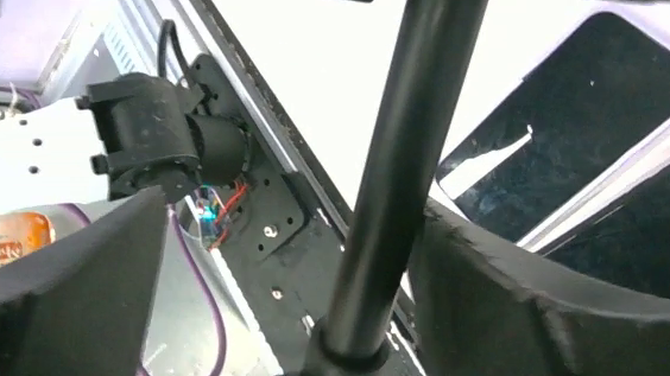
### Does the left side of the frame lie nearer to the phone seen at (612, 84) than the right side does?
no

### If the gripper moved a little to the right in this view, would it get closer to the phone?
yes

